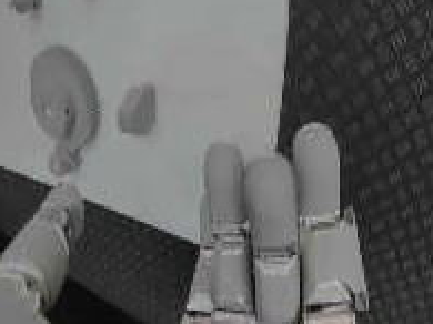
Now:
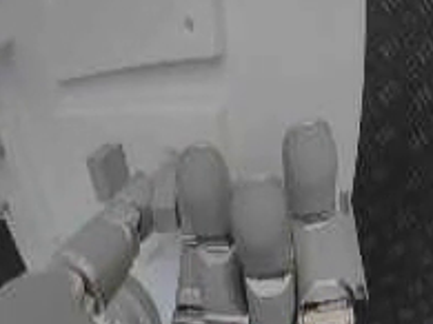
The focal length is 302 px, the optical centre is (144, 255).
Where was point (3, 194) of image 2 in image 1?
out of view
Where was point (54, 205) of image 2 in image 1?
out of view
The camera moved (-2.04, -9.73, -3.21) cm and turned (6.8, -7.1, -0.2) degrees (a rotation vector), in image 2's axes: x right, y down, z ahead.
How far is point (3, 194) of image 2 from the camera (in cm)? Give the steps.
Same point in image 1: out of view, so can't triangulate
Depth by eye ≈ 28.8 cm
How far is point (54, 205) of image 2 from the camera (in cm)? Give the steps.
Same point in image 1: out of view, so can't triangulate
Depth by eye ≈ 24.4 cm
